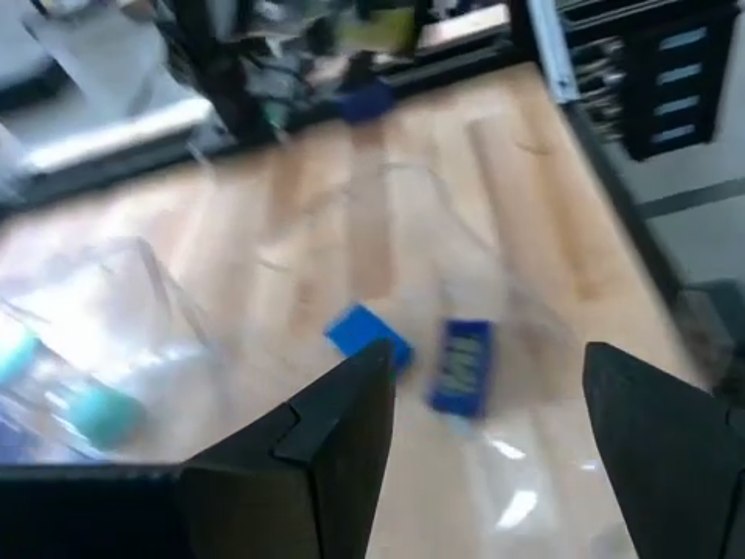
Given the gripper's current pointing direction, how far ahead of the fingertips is the blue block @ 461,387? Report lengths in cm. 17.7
Is it an upward or downward move in the gripper's image to point at the blue block @ 461,387? down
